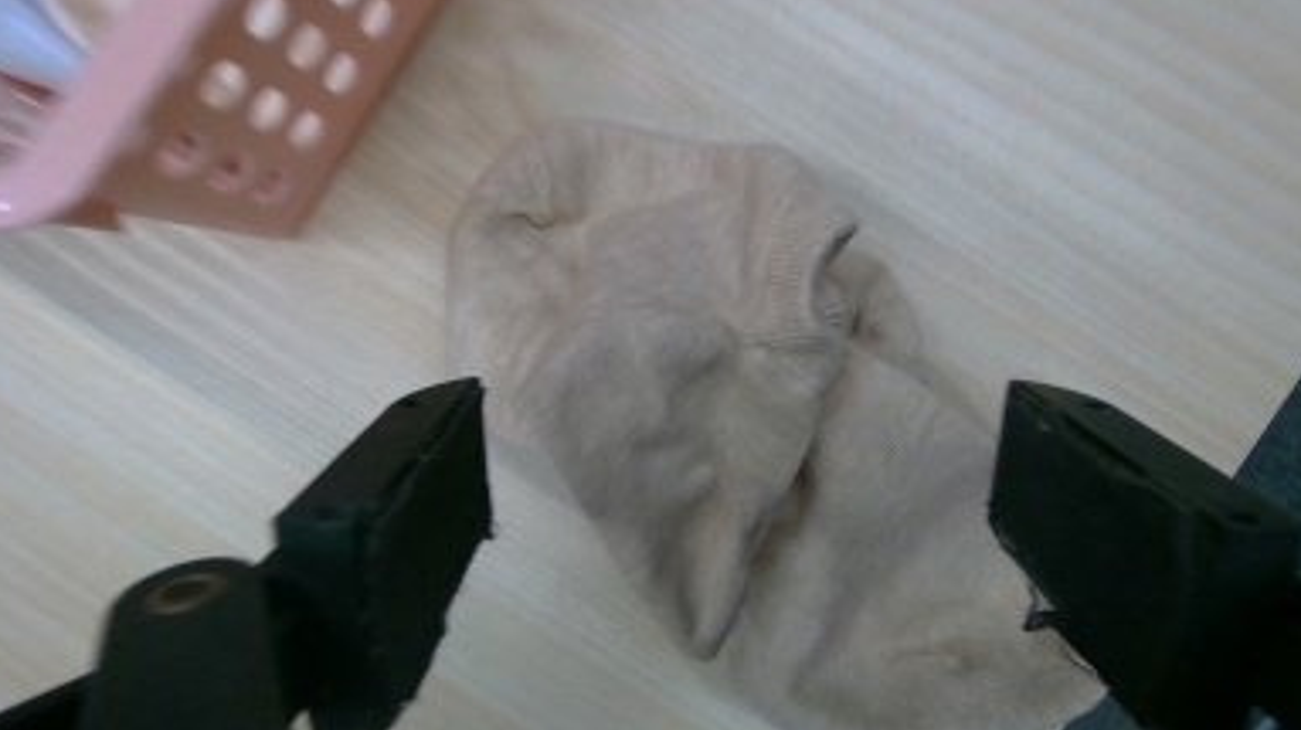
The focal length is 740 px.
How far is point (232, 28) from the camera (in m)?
0.124
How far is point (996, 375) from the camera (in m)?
0.185
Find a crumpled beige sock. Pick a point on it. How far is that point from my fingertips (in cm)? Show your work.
Where the fingertips would meet: pixel (733, 422), depth ≈ 11.2 cm
Crumpled beige sock: pixel (755, 432), depth ≈ 17.8 cm
Ahead = object depth - fingertip depth = 17.8 - 11.2 = 6.6 cm
Right of the fingertips ≈ 1.1 cm
Down from the fingertips ≈ 0.6 cm
Distance = sqrt(ahead^2 + right^2 + down^2) = sqrt(6.6^2 + 1.1^2 + 0.6^2) = 6.7 cm
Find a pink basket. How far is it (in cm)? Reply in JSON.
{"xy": [212, 89], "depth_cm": 13.0}
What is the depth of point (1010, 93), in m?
0.182
